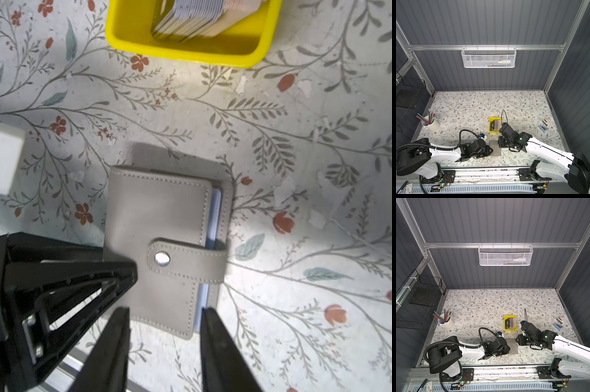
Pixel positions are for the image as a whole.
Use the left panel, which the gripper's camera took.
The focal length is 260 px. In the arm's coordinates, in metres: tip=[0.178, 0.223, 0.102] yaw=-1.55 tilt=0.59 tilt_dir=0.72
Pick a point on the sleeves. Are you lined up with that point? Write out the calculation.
Sleeves: at (215, 220)
Spot straight below the gripper: (211, 255)
Error right in the picture ≈ 0.002 m
Error up in the picture ≈ 0.021 m
Picture right, in the arm's axes = (cos(yaw), sin(yaw)) = (cos(-1.55), sin(-1.55)) = (0.021, -1.000)
Picture up, in the arm's axes = (-sin(yaw), cos(yaw)) = (1.000, 0.021)
Move = error right · picture right + error up · picture up = 0.002 · (0.021, -1.000) + 0.021 · (1.000, 0.021) = (0.021, -0.002) m
Goal = tip + move = (0.178, 0.223) + (0.021, -0.002) = (0.199, 0.221) m
Length of the move = √(0.021² + (-0.002)²) = 0.021 m
Lined up (within 0.02 m)? 0.021 ≥ 0.02, so no
